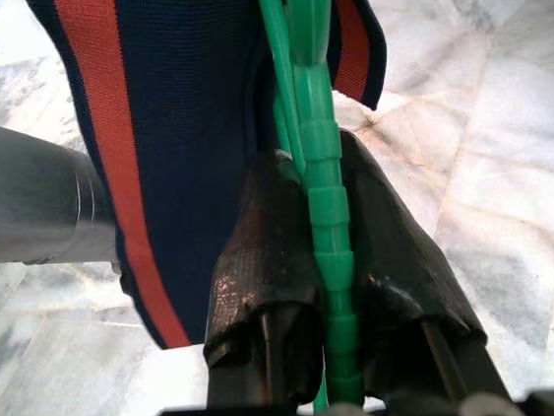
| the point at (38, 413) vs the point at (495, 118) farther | The point at (495, 118). |
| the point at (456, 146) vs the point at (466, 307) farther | The point at (456, 146). |
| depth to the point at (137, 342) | 0.808 m. |
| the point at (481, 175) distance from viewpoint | 0.903 m. |
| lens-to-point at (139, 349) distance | 0.801 m. |
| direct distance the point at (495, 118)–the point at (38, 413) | 1.189 m. |
